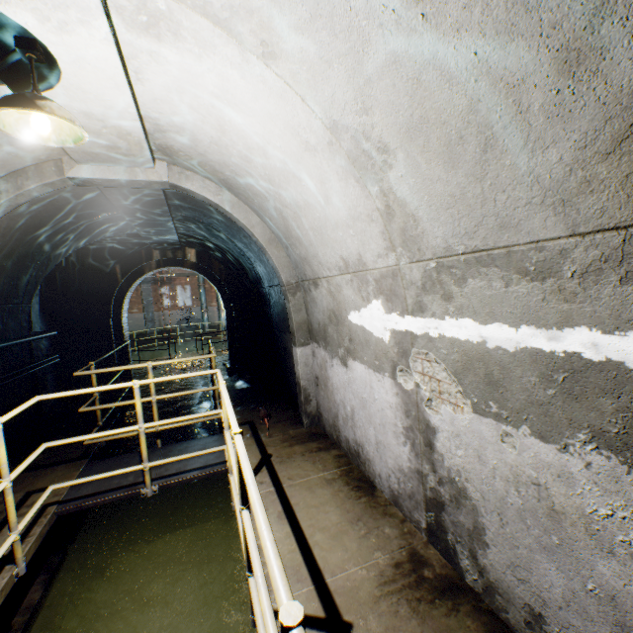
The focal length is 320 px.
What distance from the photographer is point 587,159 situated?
3.70ft

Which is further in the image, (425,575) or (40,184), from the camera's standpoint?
(40,184)

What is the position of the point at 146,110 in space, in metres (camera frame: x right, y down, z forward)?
(-1.55, -1.88, 2.89)

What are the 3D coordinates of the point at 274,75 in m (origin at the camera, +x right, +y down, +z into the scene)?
(-0.27, -1.52, 2.00)

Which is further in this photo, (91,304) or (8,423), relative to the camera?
(91,304)

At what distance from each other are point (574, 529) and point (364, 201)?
222cm

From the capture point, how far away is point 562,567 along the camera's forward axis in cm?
156

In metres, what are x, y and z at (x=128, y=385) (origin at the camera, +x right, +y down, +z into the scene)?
(-2.08, 0.76, 3.49)

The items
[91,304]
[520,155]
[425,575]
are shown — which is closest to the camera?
[520,155]

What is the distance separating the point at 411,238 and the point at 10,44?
278cm

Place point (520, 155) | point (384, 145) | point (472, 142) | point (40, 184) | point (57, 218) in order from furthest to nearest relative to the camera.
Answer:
point (57, 218) → point (40, 184) → point (384, 145) → point (472, 142) → point (520, 155)

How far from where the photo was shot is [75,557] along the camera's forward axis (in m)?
3.79

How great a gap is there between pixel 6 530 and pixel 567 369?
483 cm

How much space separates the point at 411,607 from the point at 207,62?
3868mm

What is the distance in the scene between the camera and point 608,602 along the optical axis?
1.39 metres

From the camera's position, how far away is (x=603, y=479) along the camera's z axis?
1.34 m

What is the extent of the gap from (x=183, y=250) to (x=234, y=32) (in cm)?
956

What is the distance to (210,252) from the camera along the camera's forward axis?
1002 centimetres

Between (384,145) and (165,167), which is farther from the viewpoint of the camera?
(165,167)

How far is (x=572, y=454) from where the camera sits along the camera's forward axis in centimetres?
145

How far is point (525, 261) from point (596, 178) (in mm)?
419

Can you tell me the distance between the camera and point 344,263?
3.15m

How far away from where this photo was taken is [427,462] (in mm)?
2471
